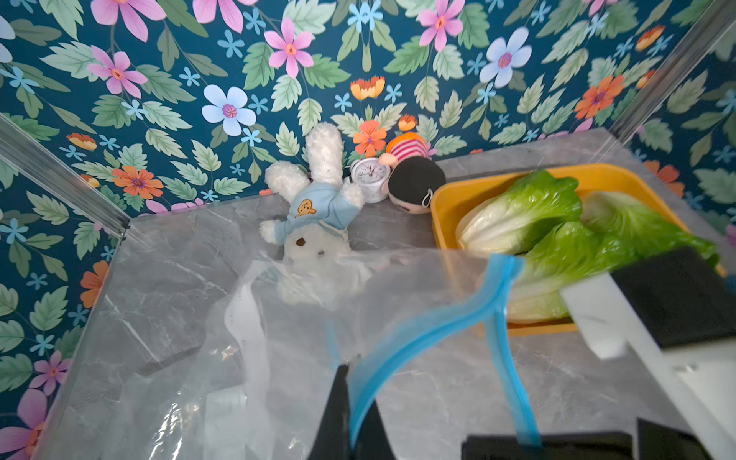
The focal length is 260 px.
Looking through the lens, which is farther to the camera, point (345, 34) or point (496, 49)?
point (496, 49)

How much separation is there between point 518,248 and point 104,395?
0.678 m

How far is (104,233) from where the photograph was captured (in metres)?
0.560

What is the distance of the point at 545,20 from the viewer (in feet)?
1.390

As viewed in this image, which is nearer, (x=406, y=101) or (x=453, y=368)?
(x=453, y=368)

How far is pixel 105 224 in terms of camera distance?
0.564 m

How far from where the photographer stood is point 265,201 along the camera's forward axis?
0.572m

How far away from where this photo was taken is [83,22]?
0.340m

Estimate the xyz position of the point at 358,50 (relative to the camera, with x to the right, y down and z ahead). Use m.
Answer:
(0.005, -0.276, 0.415)

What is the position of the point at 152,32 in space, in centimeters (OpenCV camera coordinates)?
(-28.5, -26.4, 35.9)

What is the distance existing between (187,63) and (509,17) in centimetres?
51.4

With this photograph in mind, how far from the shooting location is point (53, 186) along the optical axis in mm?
489

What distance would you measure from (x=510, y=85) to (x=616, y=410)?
1.697ft

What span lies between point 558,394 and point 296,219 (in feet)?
1.477

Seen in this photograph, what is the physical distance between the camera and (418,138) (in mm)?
518

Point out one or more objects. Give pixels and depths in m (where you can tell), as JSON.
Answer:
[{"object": "blue zip strip", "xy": [431, 331]}, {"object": "zipper bag", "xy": [278, 339]}, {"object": "plush rabbit", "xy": [314, 223], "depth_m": 0.408}]

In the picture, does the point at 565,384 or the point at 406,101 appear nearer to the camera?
the point at 565,384

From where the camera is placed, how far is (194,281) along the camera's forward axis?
48.1cm
